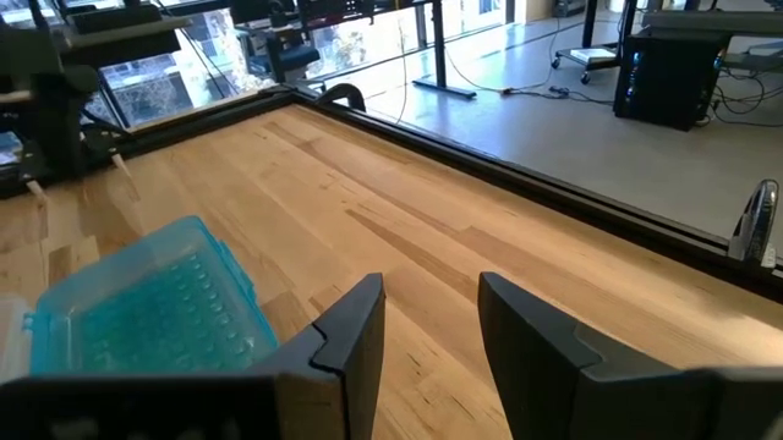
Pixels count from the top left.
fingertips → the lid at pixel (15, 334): 334 millimeters.
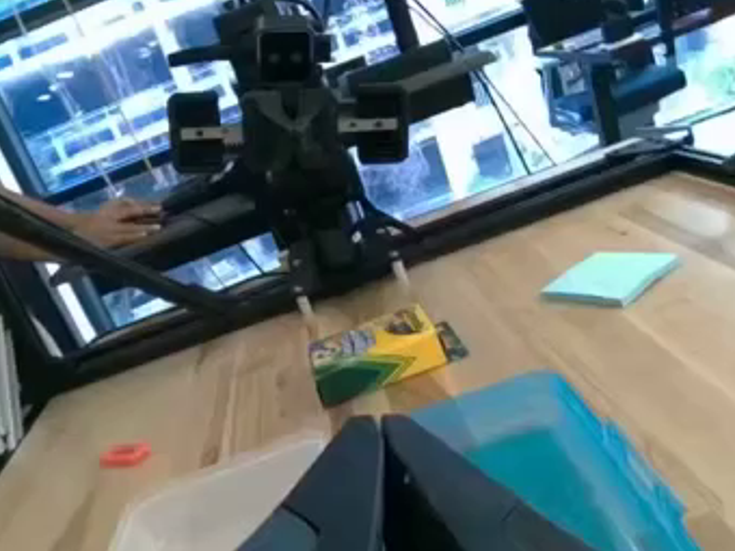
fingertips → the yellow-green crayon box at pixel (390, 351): 422 millimeters.
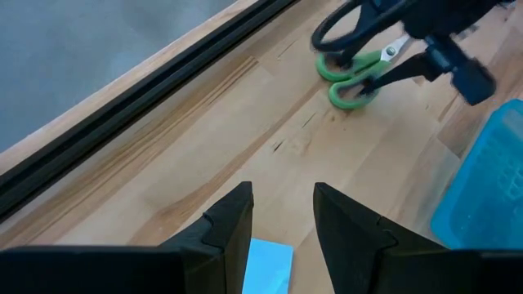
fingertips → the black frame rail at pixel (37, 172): 209 millimeters.
